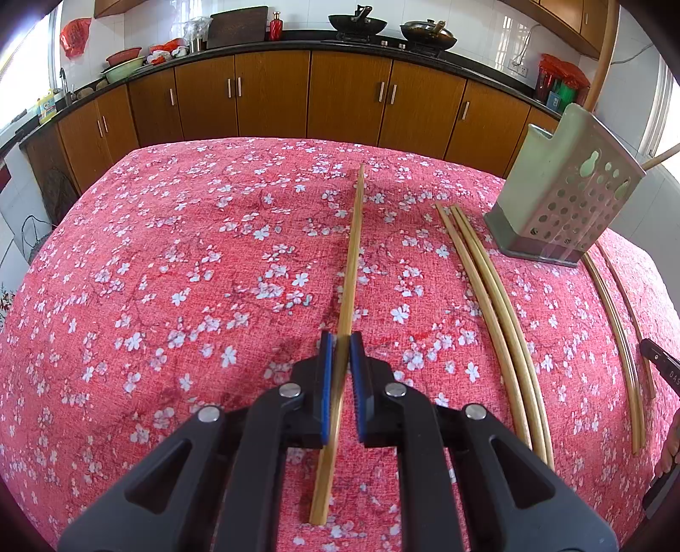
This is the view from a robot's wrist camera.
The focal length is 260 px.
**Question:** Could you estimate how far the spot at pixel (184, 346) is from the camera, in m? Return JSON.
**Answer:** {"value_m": 0.113}

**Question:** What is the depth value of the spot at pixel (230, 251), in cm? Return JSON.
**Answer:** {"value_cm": 15.6}

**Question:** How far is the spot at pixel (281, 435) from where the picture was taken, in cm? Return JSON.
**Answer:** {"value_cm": 6.1}

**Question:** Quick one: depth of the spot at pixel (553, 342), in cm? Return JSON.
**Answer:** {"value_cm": 13.4}

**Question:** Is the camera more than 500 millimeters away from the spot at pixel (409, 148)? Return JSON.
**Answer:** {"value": true}

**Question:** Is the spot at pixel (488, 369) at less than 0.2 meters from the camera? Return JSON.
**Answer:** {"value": true}

